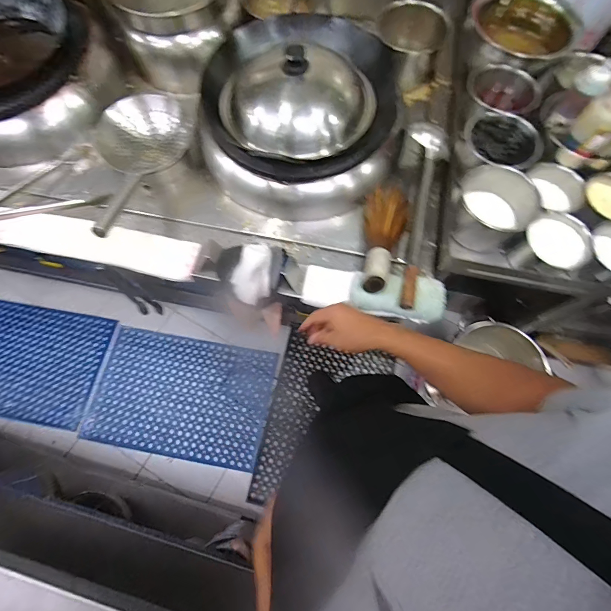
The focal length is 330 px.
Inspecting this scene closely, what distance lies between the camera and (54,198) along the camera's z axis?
877 millimetres

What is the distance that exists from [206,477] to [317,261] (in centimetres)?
109.2

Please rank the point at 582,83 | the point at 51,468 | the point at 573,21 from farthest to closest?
the point at 51,468 → the point at 573,21 → the point at 582,83

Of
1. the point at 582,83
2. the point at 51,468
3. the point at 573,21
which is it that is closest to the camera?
the point at 582,83

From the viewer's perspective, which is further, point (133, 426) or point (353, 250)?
point (133, 426)

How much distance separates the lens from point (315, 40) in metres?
0.832

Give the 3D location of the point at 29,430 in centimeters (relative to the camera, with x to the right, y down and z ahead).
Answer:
(-124.1, 56.1, 148.8)

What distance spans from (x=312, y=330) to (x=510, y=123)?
656 millimetres

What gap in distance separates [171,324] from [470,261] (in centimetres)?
141.0

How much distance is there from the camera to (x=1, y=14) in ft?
3.012

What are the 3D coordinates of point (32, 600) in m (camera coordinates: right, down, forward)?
(-0.428, 0.462, 0.518)

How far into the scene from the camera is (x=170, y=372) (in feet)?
5.104

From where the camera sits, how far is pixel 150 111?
840 mm

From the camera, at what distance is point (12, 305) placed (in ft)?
5.654

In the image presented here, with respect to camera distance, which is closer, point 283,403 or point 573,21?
point 573,21

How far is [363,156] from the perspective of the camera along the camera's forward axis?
0.783 metres

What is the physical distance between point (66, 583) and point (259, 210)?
834 millimetres

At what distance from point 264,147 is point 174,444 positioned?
1.264m

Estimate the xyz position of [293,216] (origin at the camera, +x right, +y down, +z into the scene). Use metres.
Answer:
(-0.037, -0.271, 1.009)

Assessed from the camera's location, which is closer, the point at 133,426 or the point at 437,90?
the point at 437,90

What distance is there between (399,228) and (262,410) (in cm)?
102.9

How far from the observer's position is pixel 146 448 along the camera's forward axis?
143.3 cm

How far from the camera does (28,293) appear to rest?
1829 millimetres
